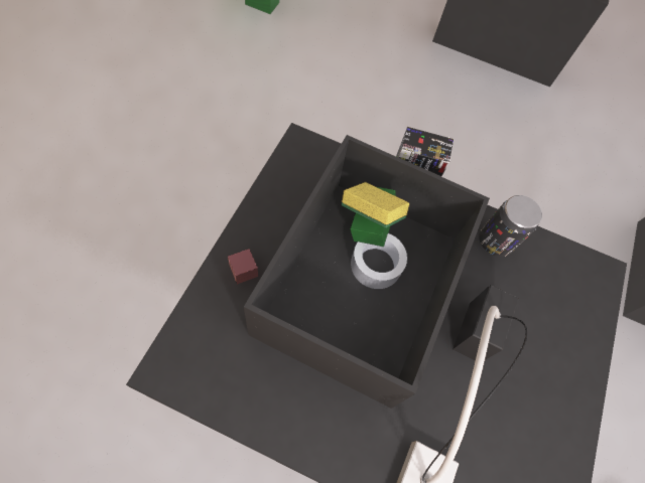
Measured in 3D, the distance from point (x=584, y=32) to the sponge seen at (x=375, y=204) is 1809 mm.
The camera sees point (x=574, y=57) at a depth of 2491 mm.
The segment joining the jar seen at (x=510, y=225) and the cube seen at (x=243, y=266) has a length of 530 mm.
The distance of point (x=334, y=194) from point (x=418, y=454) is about 552 mm.
